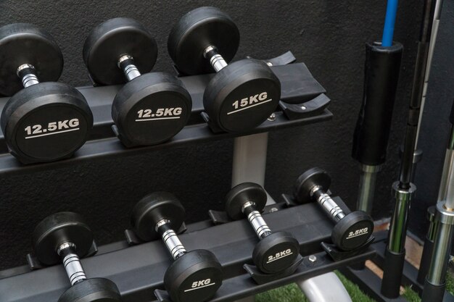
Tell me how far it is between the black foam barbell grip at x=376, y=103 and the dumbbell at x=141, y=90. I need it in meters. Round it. 0.7
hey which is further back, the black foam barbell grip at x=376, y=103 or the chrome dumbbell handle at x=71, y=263 black foam barbell grip
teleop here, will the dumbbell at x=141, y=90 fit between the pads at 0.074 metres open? Nope.
